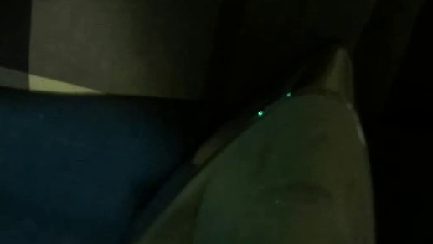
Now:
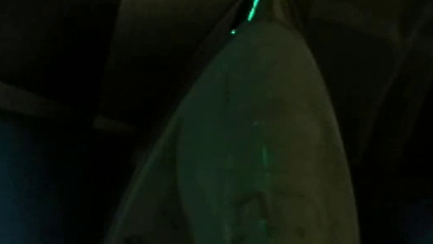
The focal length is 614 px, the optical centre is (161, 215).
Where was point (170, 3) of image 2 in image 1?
out of view
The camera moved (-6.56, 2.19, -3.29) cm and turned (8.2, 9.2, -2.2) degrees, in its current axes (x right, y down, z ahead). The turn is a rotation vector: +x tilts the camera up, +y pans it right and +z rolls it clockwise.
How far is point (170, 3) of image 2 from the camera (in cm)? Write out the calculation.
Match in image 1: out of view, so can't triangulate
Estimated depth ~ 27.9 cm
